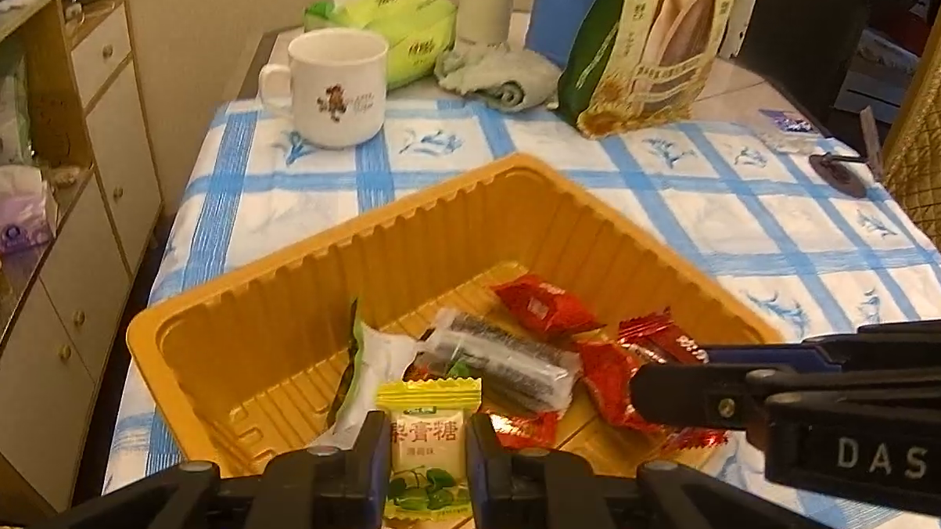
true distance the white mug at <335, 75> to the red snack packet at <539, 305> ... 240 millimetres.
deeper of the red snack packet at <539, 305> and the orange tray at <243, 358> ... The red snack packet.
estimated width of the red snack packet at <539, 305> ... 29 millimetres.
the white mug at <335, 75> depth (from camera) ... 429 millimetres.
